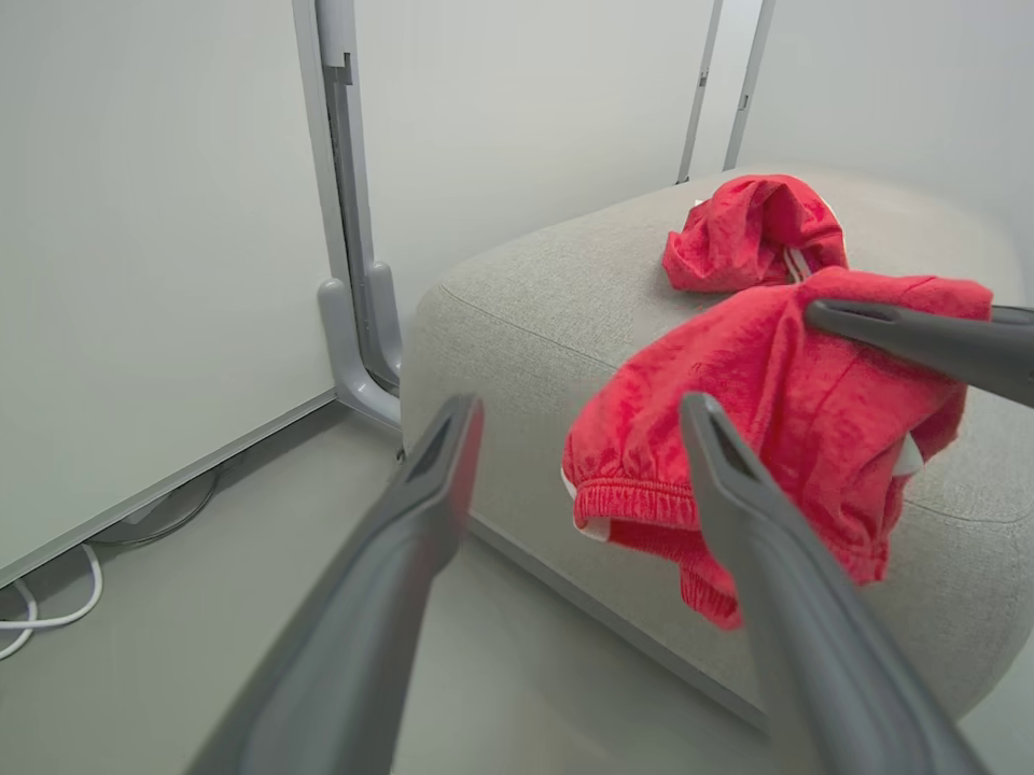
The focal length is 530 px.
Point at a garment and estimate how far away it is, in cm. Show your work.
Location: (826, 402)
Edges: (642, 350), (903, 483)
Size in the image = sqrt((903 - 642)^2 + (483 - 350)^2) = 293 px
True size ≈ 10.5 cm
Depth = focal length * true size / size in the image = 530 * 10.5 / 293 = 19.0 cm
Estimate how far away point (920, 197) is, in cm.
96.3
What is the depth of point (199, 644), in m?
0.511
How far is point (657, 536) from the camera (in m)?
0.207
